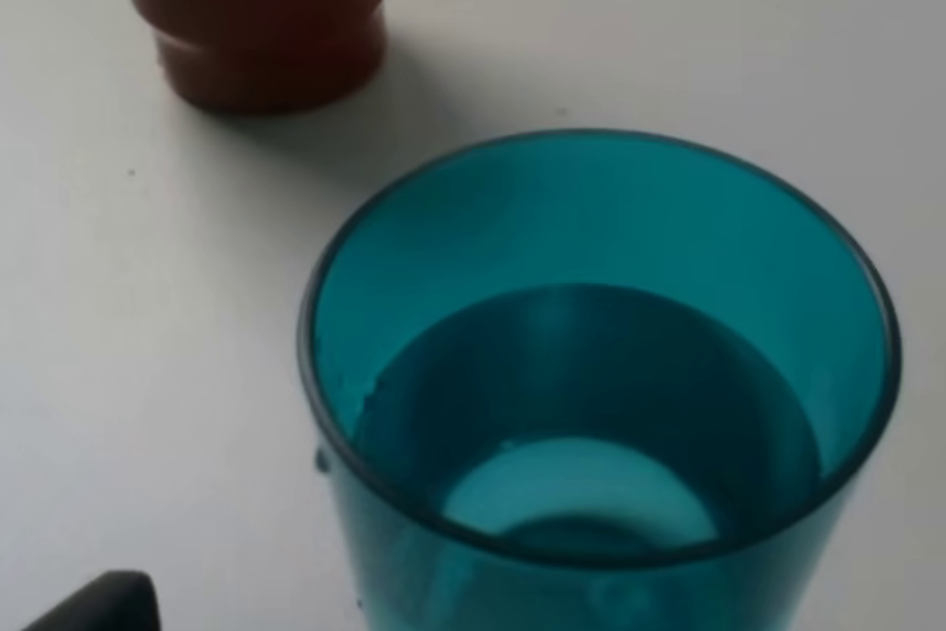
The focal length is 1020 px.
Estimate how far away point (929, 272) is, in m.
0.270
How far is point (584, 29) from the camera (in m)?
0.349
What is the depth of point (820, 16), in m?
0.356
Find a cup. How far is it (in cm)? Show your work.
Location: (265, 21)
Edge pixels: (150, 23), (383, 23)
Span in the image = 383 - 150 = 233 px
Physical span ≈ 6.8 cm
Depth = focal length * physical span / span in the image = 1020 * 6.8 / 233 = 29.8 cm
